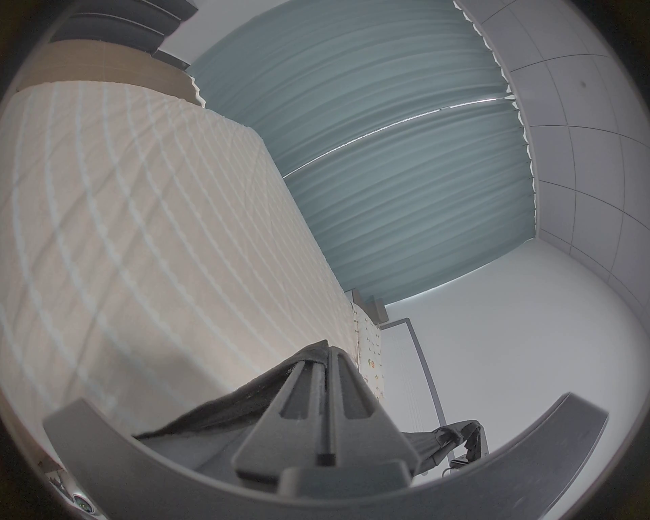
Please tell me the depth of the spot at (309, 108) as seen from the camera.
A: 2303 mm B: 4613 mm C: 574 mm D: 1150 mm
D
How far is the spot at (364, 345) away from the spot at (239, 207)?
A: 2006 mm B: 1152 mm
B
Give me the range from the camera to the spot at (427, 244).
A: 333 mm B: 728 mm C: 1589 mm
C
If you measured straight from the spot at (431, 159) to the spot at (459, 340) with a ruler, what would you get?
A: 2351 mm B: 5466 mm C: 3585 mm D: 1542 mm
D
